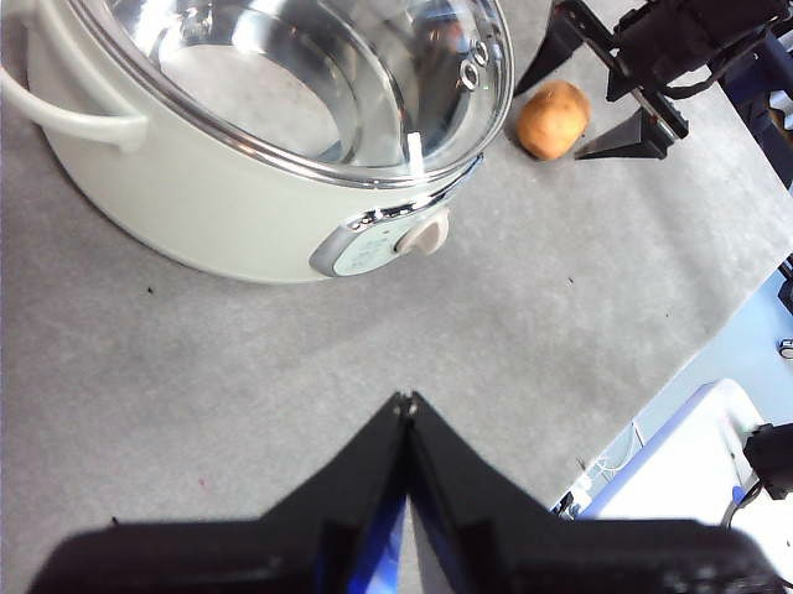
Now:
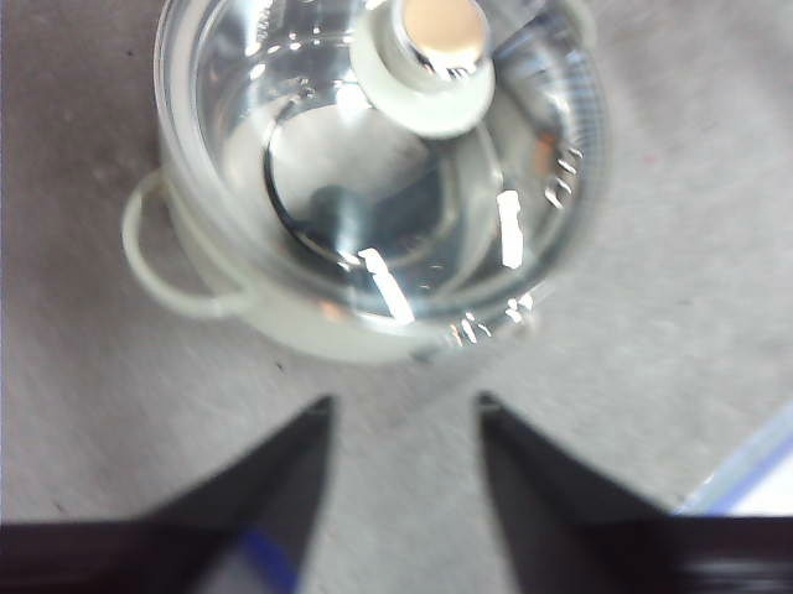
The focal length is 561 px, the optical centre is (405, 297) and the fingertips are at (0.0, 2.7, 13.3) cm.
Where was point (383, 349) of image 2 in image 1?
[286, 239]
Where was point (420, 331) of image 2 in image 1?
[329, 191]
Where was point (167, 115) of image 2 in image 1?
out of view
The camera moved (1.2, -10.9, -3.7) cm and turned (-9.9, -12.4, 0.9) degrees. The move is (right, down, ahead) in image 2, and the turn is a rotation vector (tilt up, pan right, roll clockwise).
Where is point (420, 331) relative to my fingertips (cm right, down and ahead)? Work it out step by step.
Same point in image 1: (329, 191)
Lens distortion: small
With the camera's turn undone = (329, 191) rotated by (9.9, 12.4, -0.9) degrees = (448, 87)
Disparity in y = 87 - 331 = -244 px
Pixels from centre = 87 - 297 = -210 px
Depth = (focal length * move down - pixels from centre * move ahead) / disparity = (561 * (-10.9) - (-210) * (-3.7)) / (-244) = (-6114.9 - 777) / (-244) = -6891.9 / (-244) = 28.2 cm
Right of the camera = (x - centre x) * depth / focal length = (420 - 405) * 28.2 / 561 = 0.8 cm
Down from the camera = (y - centre y) * depth / focal length = (331 - 297) * 28.2 / 561 = 1.7 cm
Offset = (right, down, depth) - fingertips = (0.8, 1.7, 28.2) - (0.0, 2.7, 13.3) = (0.8, -1.0, 14.9) cm
Between the fingers? no
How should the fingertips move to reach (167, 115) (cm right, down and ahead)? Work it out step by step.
Same point in image 1: out of view, so can't triangulate
Estimated depth ~ 25.9 cm
Right of the camera = (x - centre x) * depth / focal length = (167 - 405) * 25.9 / 561 = -11.0 cm
Down from the camera = (y - centre y) * depth / focal length = (115 - 297) * 25.9 / 561 = -8.4 cm
Offset = (right, down, depth) - fingertips = (-11.0, -8.4, 25.9) - (0.0, 2.7, 13.3) = (-11.0, -11.1, 12.6) cm
Between the fingers? no
